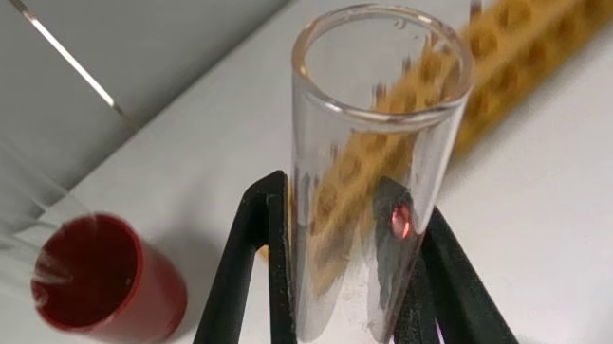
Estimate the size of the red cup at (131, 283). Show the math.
Physical size: about 10.6 cm
Endpoints: (39, 262), (186, 296)
Apparent size = sqrt((186 - 39)^2 + (296 - 262)^2) = 151 px
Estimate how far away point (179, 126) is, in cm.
53.5
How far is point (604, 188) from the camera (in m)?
0.420
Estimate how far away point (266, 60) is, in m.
0.536
